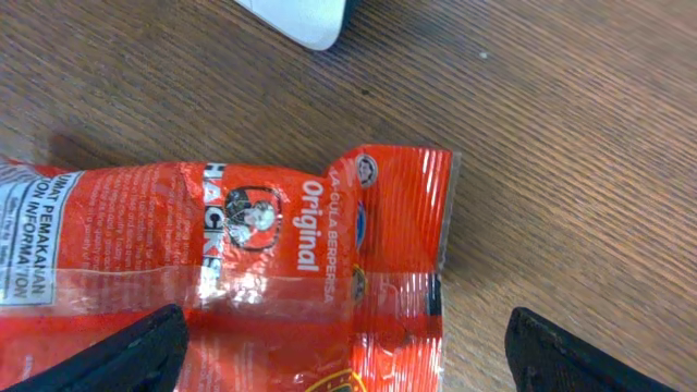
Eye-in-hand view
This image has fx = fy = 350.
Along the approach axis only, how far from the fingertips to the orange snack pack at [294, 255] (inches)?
Approximately 0.4 in.
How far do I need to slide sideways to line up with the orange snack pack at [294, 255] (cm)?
From here, 1.4 cm left.
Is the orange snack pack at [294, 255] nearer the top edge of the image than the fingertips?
Yes.
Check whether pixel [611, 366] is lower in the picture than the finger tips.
Yes.
